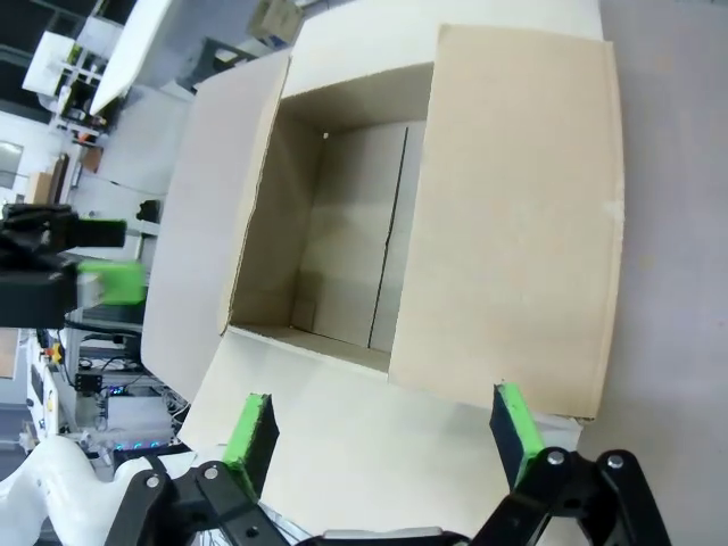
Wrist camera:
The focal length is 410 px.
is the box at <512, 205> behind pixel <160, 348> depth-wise no
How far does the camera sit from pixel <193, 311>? 63.4 centimeters
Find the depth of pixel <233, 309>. 41.8 centimeters
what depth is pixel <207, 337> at 60.0 centimeters
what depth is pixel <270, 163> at 43.4 centimeters
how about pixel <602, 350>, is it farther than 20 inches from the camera no
